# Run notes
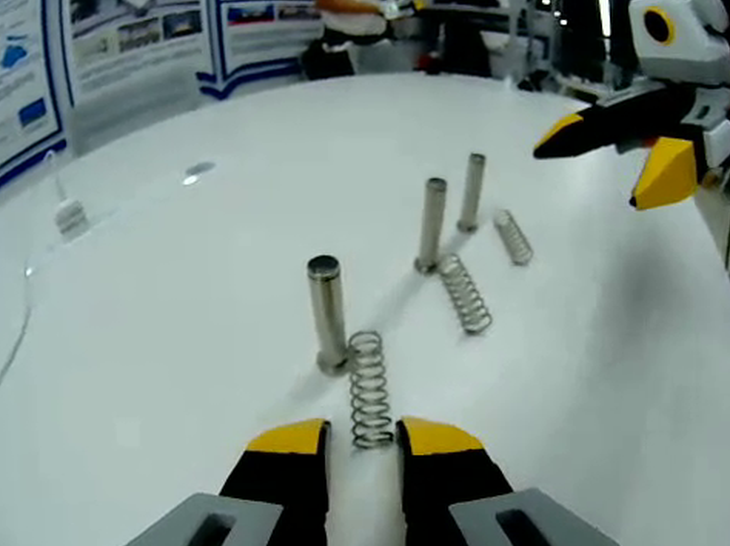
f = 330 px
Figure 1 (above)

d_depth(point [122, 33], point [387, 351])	91.3 cm
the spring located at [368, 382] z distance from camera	14.1 cm
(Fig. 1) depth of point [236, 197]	28.5 cm
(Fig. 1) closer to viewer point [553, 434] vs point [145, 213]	Point [553, 434]
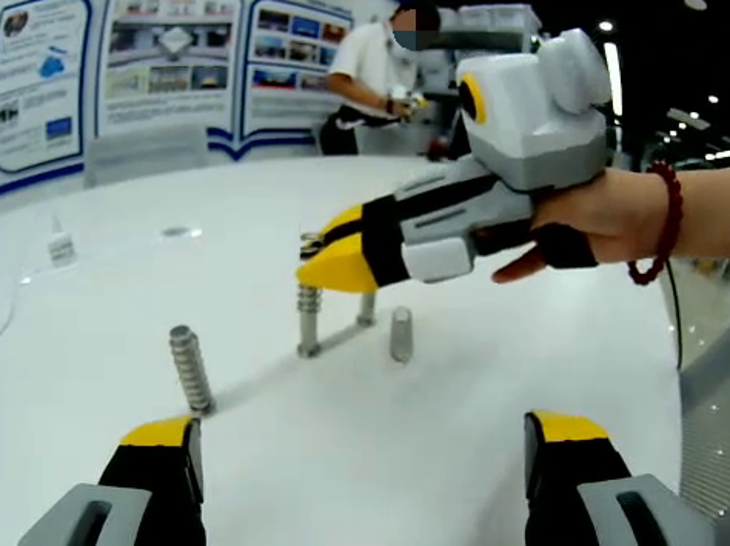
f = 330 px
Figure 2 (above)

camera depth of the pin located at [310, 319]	21.0 cm
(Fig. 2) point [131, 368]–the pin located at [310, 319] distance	13.6 cm
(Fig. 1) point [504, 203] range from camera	27.1 cm
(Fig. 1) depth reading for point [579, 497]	8.7 cm
